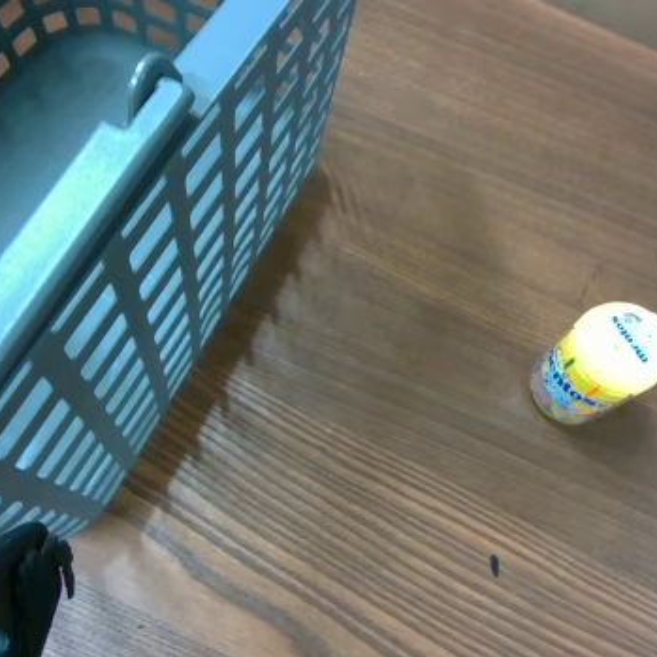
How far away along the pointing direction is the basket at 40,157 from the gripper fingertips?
approximately 37.7 cm
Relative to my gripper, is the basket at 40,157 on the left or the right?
left
